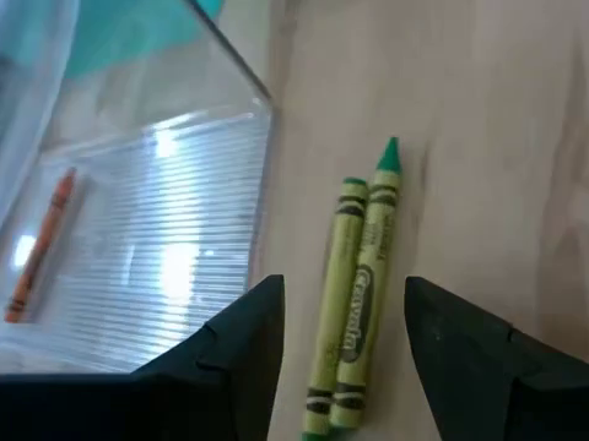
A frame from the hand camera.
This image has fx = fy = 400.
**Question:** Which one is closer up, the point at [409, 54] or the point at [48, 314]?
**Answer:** point at [409, 54]

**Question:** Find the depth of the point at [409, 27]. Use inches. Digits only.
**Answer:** 5.8

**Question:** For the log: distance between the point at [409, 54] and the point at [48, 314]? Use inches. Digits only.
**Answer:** 8.8

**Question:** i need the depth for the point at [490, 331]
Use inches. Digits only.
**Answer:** 2.8

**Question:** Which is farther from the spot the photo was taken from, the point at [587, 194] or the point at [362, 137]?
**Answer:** point at [362, 137]

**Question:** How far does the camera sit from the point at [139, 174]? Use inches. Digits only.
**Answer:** 8.4

